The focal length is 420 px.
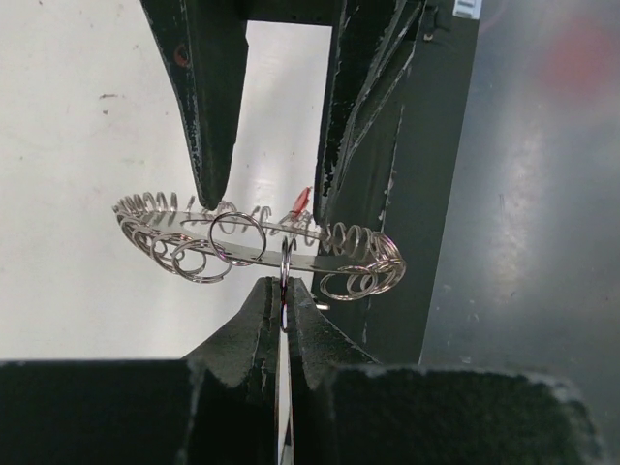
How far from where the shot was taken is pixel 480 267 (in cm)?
45.1

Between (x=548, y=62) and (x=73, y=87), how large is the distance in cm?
48.8

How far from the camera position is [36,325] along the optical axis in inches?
15.12

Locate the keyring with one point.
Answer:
(261, 254)

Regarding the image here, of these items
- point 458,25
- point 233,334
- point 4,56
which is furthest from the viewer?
point 458,25

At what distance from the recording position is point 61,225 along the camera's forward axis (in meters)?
0.386

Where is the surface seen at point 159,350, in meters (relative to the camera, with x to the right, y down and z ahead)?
(-0.148, 0.115, 0.402)

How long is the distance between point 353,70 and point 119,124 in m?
0.352

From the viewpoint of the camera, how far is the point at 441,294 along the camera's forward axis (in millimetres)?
445

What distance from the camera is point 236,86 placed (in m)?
0.142

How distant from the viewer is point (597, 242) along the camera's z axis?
0.472 m

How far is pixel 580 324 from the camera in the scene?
0.470 metres

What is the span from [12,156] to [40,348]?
0.602ft

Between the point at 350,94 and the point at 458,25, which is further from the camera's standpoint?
the point at 458,25

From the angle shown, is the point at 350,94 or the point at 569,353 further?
the point at 569,353

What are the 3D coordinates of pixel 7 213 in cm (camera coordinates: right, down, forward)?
(-28.5, -1.8, 37.8)

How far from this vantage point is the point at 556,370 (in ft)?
1.532

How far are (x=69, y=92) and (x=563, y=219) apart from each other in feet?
1.712
